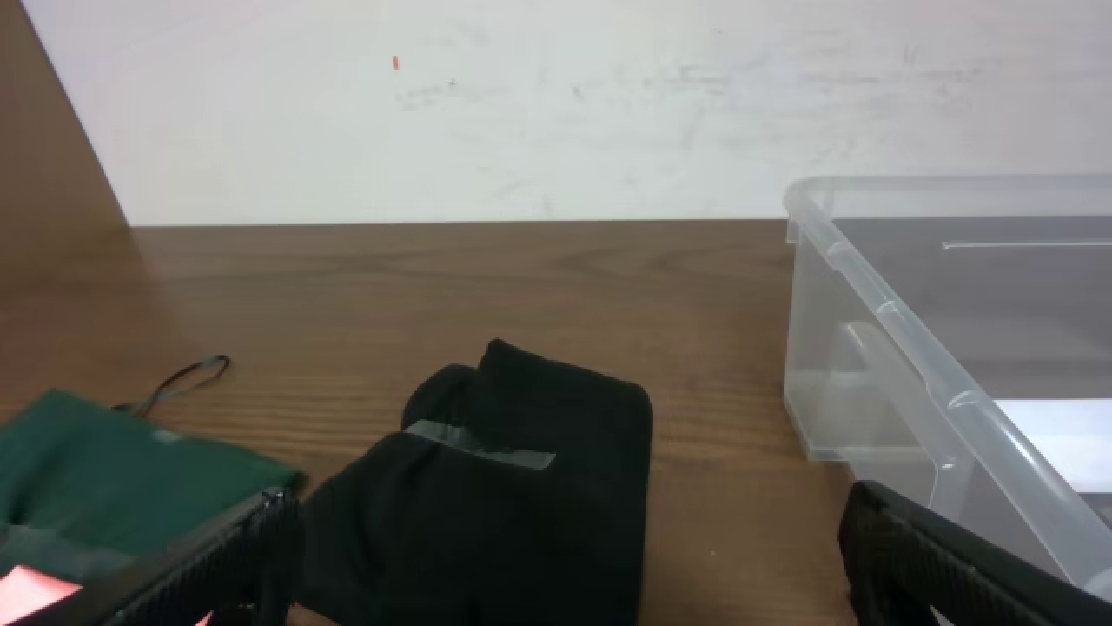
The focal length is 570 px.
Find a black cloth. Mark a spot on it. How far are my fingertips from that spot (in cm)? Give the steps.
Where the fingertips would meet: pixel (555, 513), depth ≈ 9.5 cm
Black cloth: pixel (457, 538), depth ≈ 22.6 cm
Ahead = object depth - fingertip depth = 22.6 - 9.5 = 13.1 cm
Right of the fingertips ≈ -4.0 cm
Down from the fingertips ≈ 5.6 cm
Straight-line distance = √(ahead² + right² + down²) = √(13.1² + (-4.0)² + 5.6²) = 14.8 cm
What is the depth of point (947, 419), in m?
0.164
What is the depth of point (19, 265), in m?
0.544
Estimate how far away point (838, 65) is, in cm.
52.5
